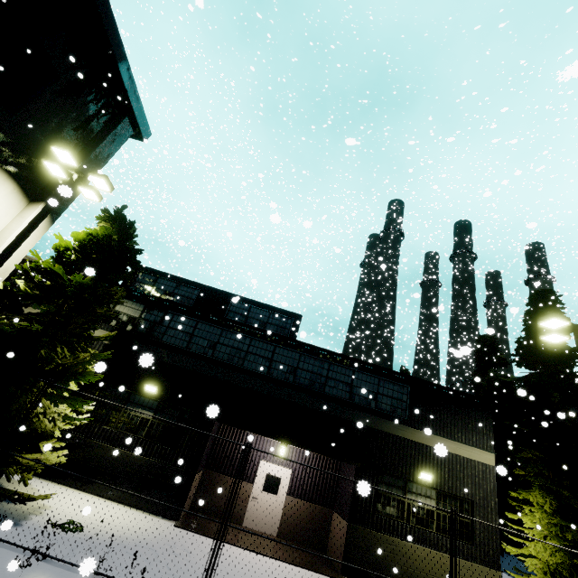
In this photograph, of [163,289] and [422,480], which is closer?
[422,480]

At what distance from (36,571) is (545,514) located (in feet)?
62.2

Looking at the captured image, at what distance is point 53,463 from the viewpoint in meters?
7.74

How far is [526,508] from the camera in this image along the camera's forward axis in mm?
14609

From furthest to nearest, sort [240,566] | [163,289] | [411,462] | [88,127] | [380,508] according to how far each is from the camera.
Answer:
[163,289] → [88,127] → [411,462] → [380,508] → [240,566]

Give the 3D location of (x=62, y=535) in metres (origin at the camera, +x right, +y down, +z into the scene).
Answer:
(-5.56, 6.05, 7.10)

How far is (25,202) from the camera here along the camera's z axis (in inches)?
443

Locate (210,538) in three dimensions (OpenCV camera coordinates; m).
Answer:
(-2.66, 8.49, 9.83)

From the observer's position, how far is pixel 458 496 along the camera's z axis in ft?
38.8

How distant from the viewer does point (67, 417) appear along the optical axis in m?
9.09

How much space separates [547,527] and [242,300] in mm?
18385

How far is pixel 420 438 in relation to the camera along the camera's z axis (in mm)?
12586

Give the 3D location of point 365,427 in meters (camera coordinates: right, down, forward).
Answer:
(3.30, 6.00, 12.50)

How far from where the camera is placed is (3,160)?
10.0 m

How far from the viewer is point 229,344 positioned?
13.5m

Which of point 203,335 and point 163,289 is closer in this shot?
point 203,335

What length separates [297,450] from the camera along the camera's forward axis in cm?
1355

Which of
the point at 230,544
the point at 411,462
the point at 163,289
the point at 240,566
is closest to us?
the point at 240,566

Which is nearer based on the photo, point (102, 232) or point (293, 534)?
point (102, 232)

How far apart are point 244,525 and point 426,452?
327 inches

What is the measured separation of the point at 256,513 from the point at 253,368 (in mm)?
6041

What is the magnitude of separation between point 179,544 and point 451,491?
10416mm

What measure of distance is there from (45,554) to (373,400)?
37.6ft
